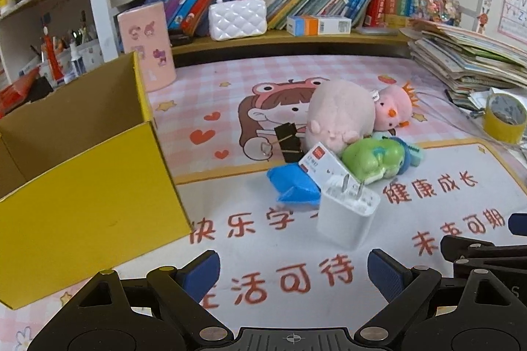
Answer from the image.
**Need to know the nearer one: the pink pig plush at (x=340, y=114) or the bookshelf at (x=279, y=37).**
The pink pig plush.

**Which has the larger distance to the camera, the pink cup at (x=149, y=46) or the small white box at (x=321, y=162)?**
The pink cup.

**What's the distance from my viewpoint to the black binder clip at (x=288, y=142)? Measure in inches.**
11.2 inches.

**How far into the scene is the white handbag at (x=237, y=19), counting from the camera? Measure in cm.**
49.4 centimetres.

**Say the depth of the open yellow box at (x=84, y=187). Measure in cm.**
14.3 centimetres.

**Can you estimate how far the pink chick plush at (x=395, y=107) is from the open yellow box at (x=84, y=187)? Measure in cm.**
34.3 centimetres.

